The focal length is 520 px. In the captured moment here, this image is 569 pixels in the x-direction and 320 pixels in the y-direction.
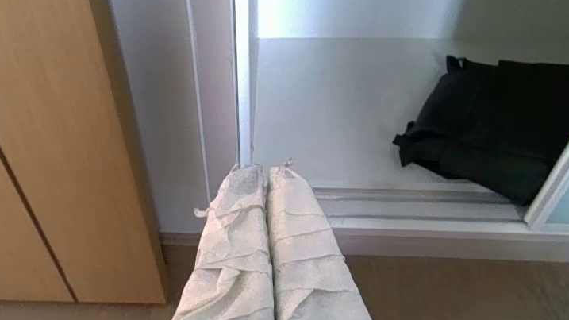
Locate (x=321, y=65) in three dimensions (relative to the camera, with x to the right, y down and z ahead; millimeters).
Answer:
(79, -213, 1227)

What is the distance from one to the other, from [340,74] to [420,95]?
0.577 ft

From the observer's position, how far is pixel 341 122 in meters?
1.084

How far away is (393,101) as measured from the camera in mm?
1145

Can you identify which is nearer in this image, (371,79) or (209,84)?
(209,84)

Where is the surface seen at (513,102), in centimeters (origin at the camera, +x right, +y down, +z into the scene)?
(41.5, -10.2, 102.9)

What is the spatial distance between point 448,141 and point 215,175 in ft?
1.391

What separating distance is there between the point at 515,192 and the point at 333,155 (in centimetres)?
31.2

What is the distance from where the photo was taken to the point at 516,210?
94.4 cm

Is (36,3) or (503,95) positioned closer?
(36,3)

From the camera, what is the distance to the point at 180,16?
1.981 ft

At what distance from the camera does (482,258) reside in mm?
965

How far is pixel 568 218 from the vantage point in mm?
915

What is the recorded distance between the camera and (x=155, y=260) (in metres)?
0.749

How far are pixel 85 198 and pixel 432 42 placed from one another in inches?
37.57

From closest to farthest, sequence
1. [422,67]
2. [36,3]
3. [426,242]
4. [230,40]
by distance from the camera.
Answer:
[36,3]
[230,40]
[426,242]
[422,67]

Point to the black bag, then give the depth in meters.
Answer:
(504, 121), 0.986 meters

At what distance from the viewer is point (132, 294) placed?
2.650 ft
